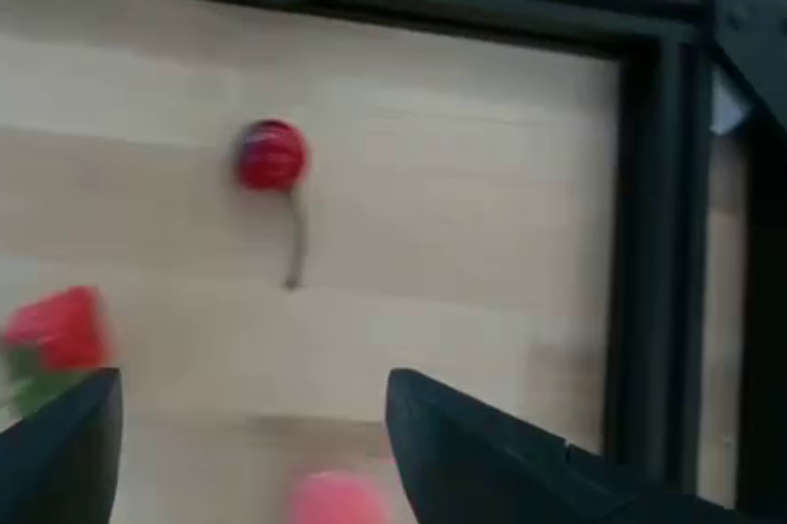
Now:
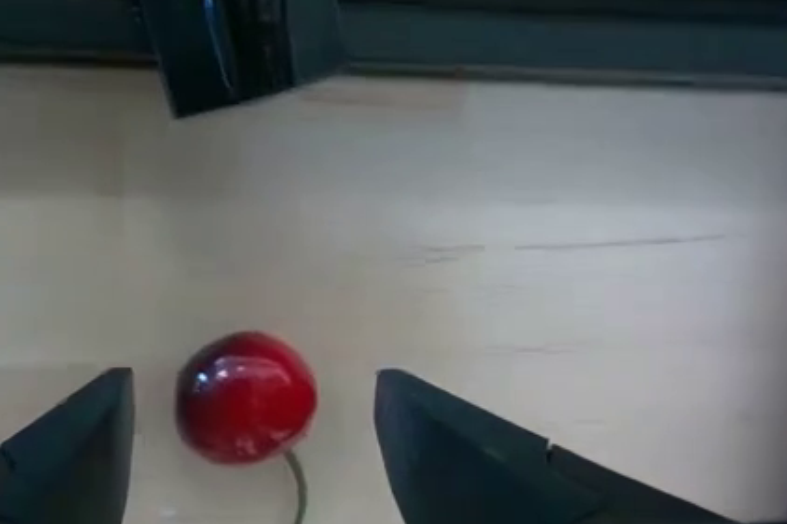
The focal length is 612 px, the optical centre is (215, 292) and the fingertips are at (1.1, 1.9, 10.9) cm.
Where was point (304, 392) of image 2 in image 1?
[304, 156]
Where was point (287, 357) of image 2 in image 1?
[300, 134]
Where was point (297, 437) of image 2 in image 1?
[297, 178]
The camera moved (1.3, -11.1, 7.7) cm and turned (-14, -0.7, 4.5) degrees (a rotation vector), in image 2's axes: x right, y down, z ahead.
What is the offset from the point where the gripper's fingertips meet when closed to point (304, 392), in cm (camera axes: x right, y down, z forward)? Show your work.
In image 1: (304, 156)
Lens distortion: small
Without the rotation = (304, 156) rotated by (14, 0.7, -4.5) degrees = (302, -22)
Shift in y = -22 - 392 = -414 px
Pixels from centre = -22 - 292 = -314 px
Depth = (focal length * move down - pixels from centre * move ahead) / shift = (612 * (-11.1) - (-314) * 7.7) / (-414) = (-6793.2 - (-2417.8)) / (-414) = -4375.4 / (-414) = 10.6 cm
Right of the camera = (x - centre x) * depth / focal length = (304 - 215) * 10.6 / 612 = 1.5 cm
Down from the camera = (y - centre y) * depth / focal length = (392 - 292) * 10.6 / 612 = 1.7 cm
From the fingertips = (right, down, depth) - fingertips = (1.5, 1.7, 10.6) - (1.1, 1.9, 10.9) = (0.4, -0.2, -0.3) cm
Between the fingers? yes
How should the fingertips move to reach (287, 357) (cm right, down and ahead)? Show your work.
In image 1: (300, 134)
Lens distortion: small
Without the rotation = (300, 134) rotated by (14, 0.7, -4.5) degrees = (297, -48)
Shift in y = -48 - 357 = -405 px
Pixels from centre = -48 - 292 = -340 px
Depth = (focal length * move down - pixels from centre * move ahead) / shift = (612 * (-11.1) - (-340) * 7.7) / (-405) = (-6793.2 - (-2618)) / (-405) = -4175.2 / (-405) = 10.3 cm
Right of the camera = (x - centre x) * depth / focal length = (287 - 215) * 10.3 / 612 = 1.2 cm
Down from the camera = (y - centre y) * depth / focal length = (357 - 292) * 10.3 / 612 = 1.1 cm
From the fingertips = (right, down, depth) - fingertips = (1.2, 1.1, 10.3) - (1.1, 1.9, 10.9) = (0.1, -0.8, -0.6) cm
Between the fingers? yes
